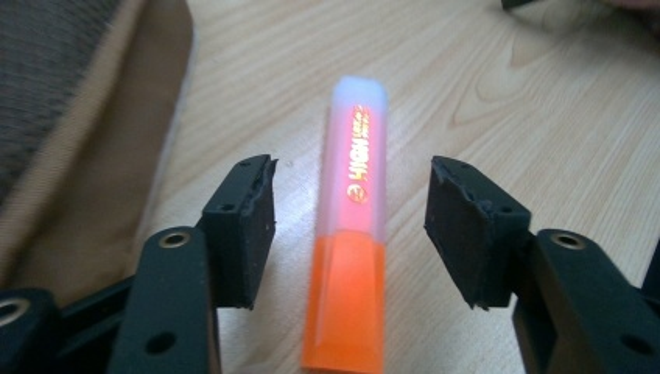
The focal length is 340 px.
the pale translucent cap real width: 0.9 inches
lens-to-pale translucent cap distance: 4.6 inches
